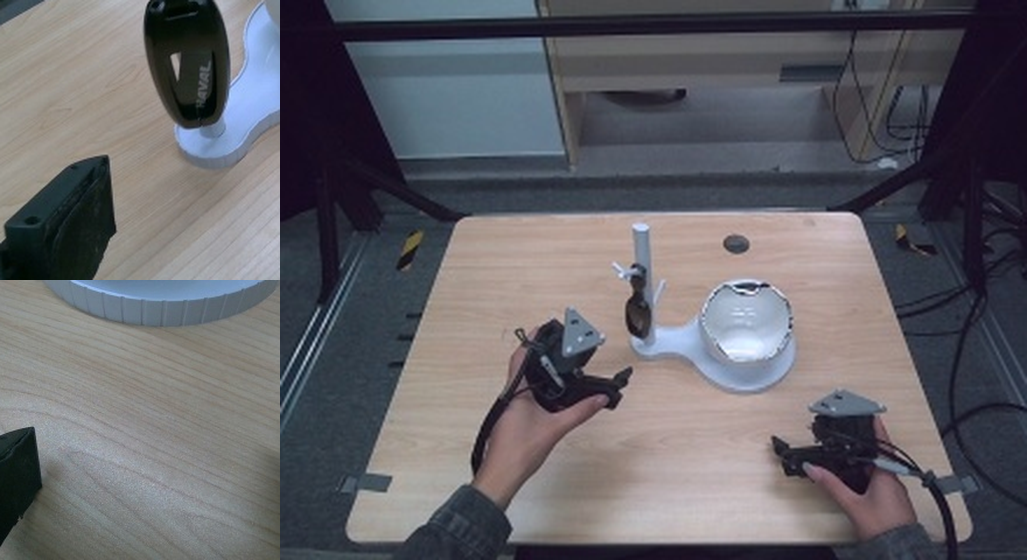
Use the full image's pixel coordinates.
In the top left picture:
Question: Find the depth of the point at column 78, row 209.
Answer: 80 millimetres.

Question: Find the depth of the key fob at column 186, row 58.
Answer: 164 millimetres.

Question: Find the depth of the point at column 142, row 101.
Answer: 304 millimetres.

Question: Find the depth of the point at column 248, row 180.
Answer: 230 millimetres.

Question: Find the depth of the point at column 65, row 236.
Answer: 74 millimetres.

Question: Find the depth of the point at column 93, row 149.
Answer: 290 millimetres.

